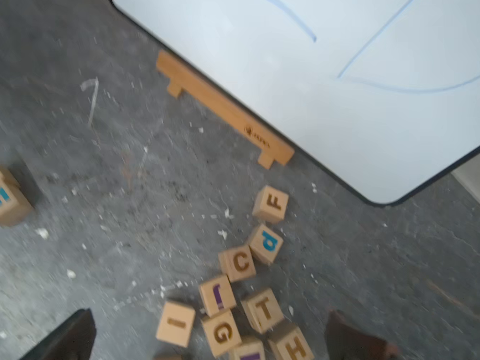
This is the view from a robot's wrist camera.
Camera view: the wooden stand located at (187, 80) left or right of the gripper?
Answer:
left
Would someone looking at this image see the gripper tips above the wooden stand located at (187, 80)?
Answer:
no
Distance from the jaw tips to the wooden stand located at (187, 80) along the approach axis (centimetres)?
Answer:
about 23.9cm
